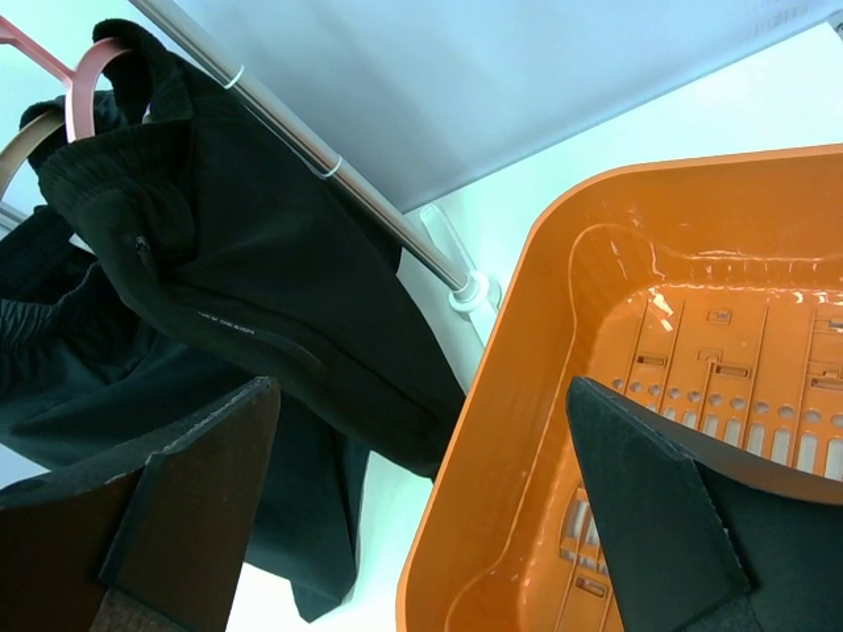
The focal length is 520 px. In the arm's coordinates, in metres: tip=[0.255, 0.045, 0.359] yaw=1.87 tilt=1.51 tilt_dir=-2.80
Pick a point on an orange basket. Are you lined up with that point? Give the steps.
Orange basket: pixel (527, 436)
Going straight down, the gripper lands at: (670, 565)
Gap right in the image ≈ -0.074 m
Gap up in the image ≈ 0.099 m
Image right, in the arm's axes = (cos(yaw), sin(yaw)) = (cos(1.87), sin(1.87)) = (-0.295, 0.956)
Image up, in the arm's axes = (-sin(yaw), cos(yaw)) = (-0.956, -0.295)
Move = gap right × image right + gap up × image up = -0.074 × (-0.295, 0.956) + 0.099 × (-0.956, -0.295) = (-0.073, -0.100) m
Target = tip + move = (0.255, 0.045) + (-0.073, -0.100) = (0.182, -0.055) m
Length of the move = √((-0.073)² + (-0.100)²) = 0.124 m
Lined up (within 0.02 m)? 0.124 ≥ 0.02, so no
